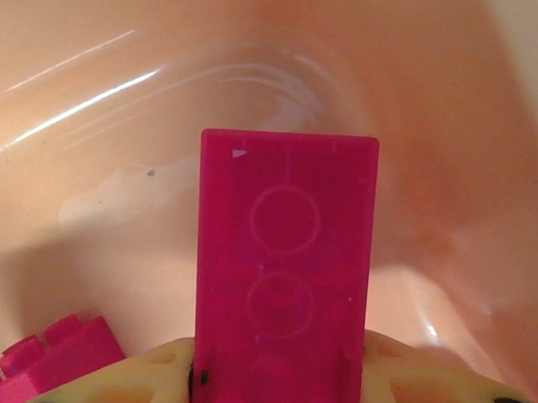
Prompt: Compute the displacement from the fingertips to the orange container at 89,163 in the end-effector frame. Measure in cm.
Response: left: 5, then up: 3, then forward: 4

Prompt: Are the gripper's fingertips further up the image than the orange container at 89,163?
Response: no

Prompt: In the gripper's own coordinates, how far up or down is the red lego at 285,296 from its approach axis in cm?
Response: up: 3

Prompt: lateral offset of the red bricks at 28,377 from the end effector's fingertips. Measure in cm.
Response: left: 6

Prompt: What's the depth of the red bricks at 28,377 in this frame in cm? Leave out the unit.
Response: 9

